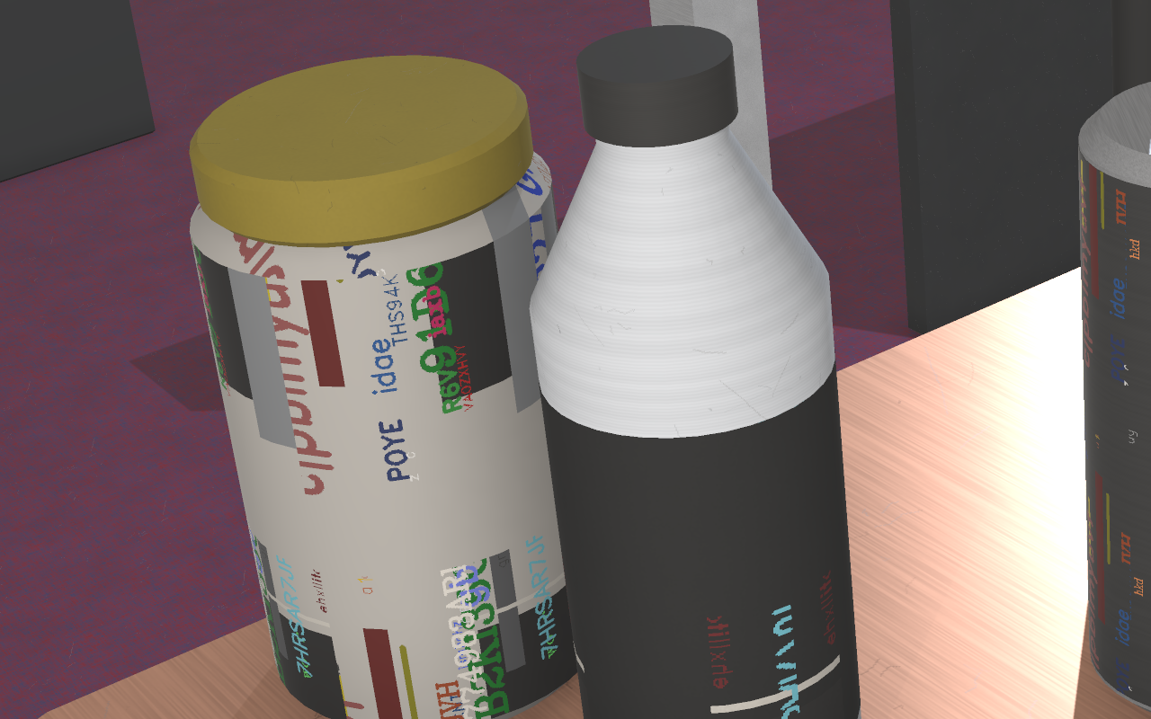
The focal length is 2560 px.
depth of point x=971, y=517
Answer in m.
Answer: Roughly 0.642 m.
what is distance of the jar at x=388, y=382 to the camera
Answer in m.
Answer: Roughly 0.536 m.
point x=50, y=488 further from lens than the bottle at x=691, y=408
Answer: Yes.
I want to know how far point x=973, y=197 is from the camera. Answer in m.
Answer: Roughly 2.715 m.
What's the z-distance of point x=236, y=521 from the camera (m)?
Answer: Roughly 2.570 m.
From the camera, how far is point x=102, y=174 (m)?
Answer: Roughly 3.431 m.
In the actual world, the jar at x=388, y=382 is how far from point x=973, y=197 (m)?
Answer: Roughly 2.235 m.
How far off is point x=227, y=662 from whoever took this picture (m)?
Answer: Roughly 0.621 m.
